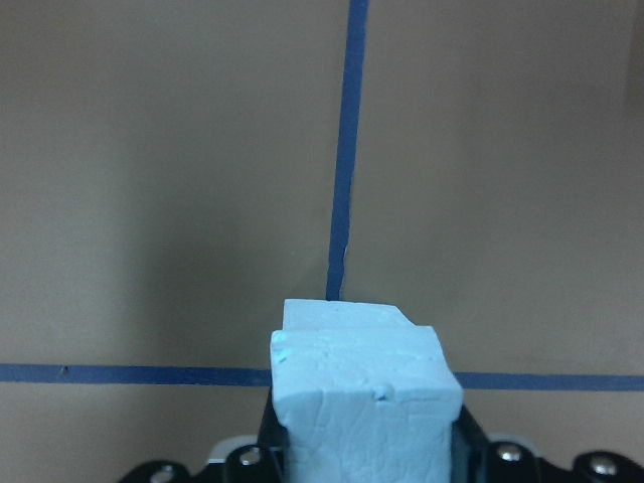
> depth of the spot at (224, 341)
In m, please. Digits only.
0.25
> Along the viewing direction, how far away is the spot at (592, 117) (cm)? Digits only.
25
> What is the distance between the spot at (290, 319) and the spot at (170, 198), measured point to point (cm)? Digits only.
9
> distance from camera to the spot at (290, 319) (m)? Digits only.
0.23
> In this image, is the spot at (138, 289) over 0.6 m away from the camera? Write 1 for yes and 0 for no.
0
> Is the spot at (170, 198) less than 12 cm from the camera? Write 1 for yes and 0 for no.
0
